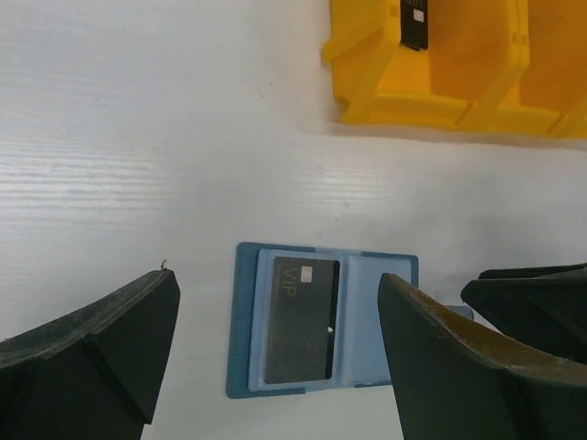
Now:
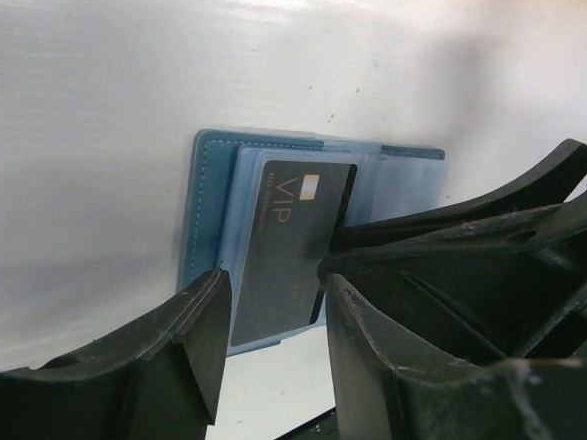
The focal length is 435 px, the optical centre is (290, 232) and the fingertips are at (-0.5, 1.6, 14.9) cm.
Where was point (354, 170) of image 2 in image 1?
[338, 264]
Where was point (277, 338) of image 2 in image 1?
[300, 385]
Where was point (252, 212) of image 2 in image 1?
[270, 289]
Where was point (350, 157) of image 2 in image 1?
[334, 256]
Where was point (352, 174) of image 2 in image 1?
[337, 267]
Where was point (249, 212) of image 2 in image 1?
[268, 289]
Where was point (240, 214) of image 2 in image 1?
[262, 290]
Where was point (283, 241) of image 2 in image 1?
[293, 309]
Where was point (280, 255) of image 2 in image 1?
[293, 319]
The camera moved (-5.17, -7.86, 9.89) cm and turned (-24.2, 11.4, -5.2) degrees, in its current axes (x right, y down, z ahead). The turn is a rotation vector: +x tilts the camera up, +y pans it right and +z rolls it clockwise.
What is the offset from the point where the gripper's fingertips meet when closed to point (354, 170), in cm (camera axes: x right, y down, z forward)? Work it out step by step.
Match in image 1: (338, 264)
Lens distortion: small
Corrected for the turn = (338, 264) rotated by (24.2, -11.4, 5.2) degrees = (256, 74)
Disparity in x = 256 − 354 = -98 px
Pixels from centre = 256 − 290 = -34 px
Depth = (focal length × move right − pixels from centre × move ahead) ÷ disparity = (435 × (-5.17) − (-34) × 9.89) ÷ (-98) = (-2248.95 − (-336.26)) ÷ (-98) = -1912.69 ÷ (-98) = 19.5 cm
Right of the camera = (x − centre x) × depth ÷ focal length = (354 − 290) × 19.5 ÷ 435 = 2.9 cm
Down from the camera = (y − centre y) × depth ÷ focal length = (170 − 232) × 19.5 ÷ 435 = -2.8 cm
From the fingertips = (right, down, depth) − fingertips = (2.9, -2.8, 19.5) − (-0.5, 1.6, 14.9) = (3.4, -4.4, 4.6) cm
Would closing now pinch that exact spot? no
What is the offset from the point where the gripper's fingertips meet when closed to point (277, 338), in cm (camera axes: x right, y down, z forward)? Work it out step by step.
Match in image 1: (300, 385)
Lens distortion: small
Corrected for the turn = (300, 385) rotated by (24.2, -11.4, 5.2) degrees = (208, 192)
Disparity in y = 192 − 338 = -146 px
Pixels from centre = 192 − 232 = -40 px
Depth = (focal length × move down − pixels from centre × move ahead) ÷ disparity = (435 × (-7.86) − (-40) × 9.89) ÷ (-146) = (-3419.1 − (-395.6)) ÷ (-146) = -3023.5 ÷ (-146) = 20.7 cm
Right of the camera = (x − centre x) × depth ÷ focal length = (277 − 290) × 20.7 ÷ 435 = -0.6 cm
Down from the camera = (y − centre y) × depth ÷ focal length = (338 − 232) × 20.7 ÷ 435 = 5.0 cm
From the fingertips = (right, down, depth) − fingertips = (-0.6, 5.0, 20.7) − (-0.5, 1.6, 14.9) = (-0.1, 3.4, 5.8) cm
Would closing now pinch that exact spot? no
